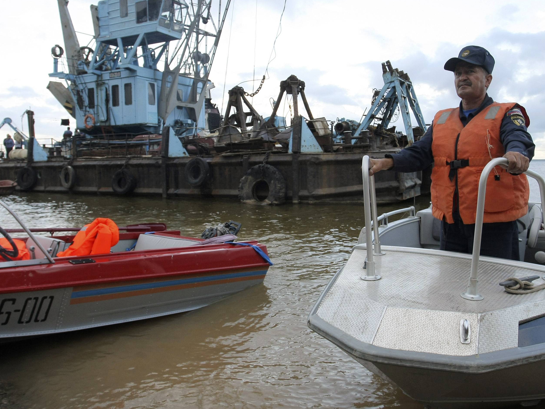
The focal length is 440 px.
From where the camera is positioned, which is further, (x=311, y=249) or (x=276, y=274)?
(x=311, y=249)

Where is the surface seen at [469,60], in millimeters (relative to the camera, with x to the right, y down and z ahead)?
(1136, -833, 2460)

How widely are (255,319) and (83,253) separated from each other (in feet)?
5.96

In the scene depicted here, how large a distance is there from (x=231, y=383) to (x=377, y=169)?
1901 millimetres

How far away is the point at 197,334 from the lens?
167 inches

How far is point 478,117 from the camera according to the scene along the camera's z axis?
2495 mm

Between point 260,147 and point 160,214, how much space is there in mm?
4441

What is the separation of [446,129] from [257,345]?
2447 millimetres

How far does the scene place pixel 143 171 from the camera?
59.7 ft

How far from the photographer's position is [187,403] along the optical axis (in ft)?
10.1

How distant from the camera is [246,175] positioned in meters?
14.5

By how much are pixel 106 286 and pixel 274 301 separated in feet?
5.82

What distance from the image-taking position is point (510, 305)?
201 centimetres

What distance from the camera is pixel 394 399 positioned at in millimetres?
2960

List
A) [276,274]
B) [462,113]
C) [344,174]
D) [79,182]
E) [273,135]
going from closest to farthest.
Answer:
[462,113] < [276,274] < [344,174] < [273,135] < [79,182]

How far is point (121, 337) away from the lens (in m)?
4.23

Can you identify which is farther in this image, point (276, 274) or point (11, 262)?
point (276, 274)

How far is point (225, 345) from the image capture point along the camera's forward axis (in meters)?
3.98

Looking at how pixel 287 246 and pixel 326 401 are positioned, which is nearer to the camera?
pixel 326 401

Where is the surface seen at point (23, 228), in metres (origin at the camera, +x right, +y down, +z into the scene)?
(-2.00, 0.19, 3.75)

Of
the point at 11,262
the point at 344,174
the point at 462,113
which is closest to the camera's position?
the point at 462,113

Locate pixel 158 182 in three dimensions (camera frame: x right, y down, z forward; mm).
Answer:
(-4414, -879, 17729)

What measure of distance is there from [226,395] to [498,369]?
1.93 metres
